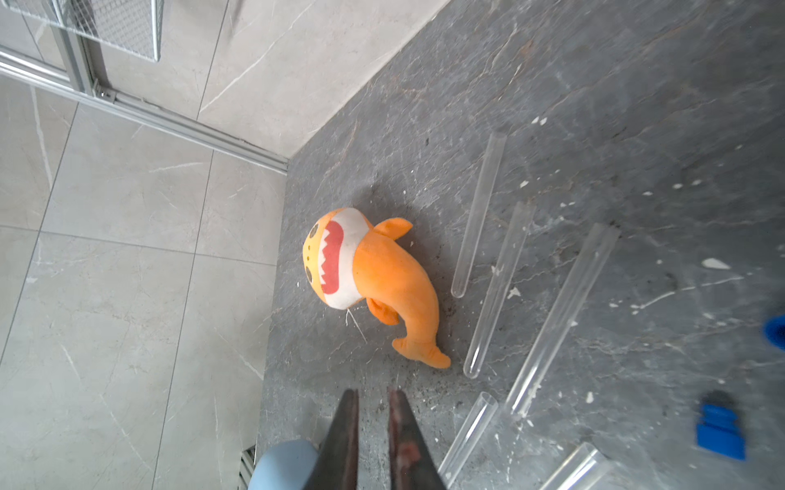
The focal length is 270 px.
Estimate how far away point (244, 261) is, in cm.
71.8
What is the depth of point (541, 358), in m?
0.209
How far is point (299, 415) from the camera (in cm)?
49.5
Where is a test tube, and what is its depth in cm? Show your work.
Pixel: (524, 210)
Endpoints: (468, 377), (526, 204)
Size in pixels = sqrt((526 - 468)**2 + (377 - 204)**2) = 182 px
True size ~ 15.3 cm
Depth = focal length * true size / size in pixels = 270 * 15.3 / 182 = 22.7 cm
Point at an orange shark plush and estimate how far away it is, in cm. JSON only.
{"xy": [358, 266], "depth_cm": 29.6}
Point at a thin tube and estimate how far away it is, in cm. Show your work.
Pixel: (598, 246)
Endpoints: (510, 414), (608, 227)
Size in pixels = sqrt((608 - 510)**2 + (414 - 227)**2) = 211 px
True size ~ 15.1 cm
Depth = focal length * true size / size in pixels = 270 * 15.1 / 211 = 19.3 cm
